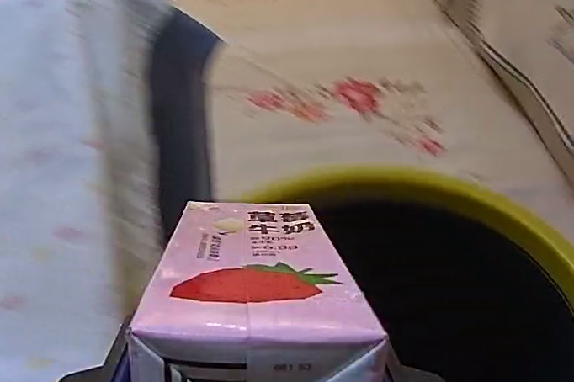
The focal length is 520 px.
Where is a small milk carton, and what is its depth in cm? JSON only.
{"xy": [256, 347], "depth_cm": 8.8}
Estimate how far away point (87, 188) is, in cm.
23.1
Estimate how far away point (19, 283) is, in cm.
19.6
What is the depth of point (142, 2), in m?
0.42
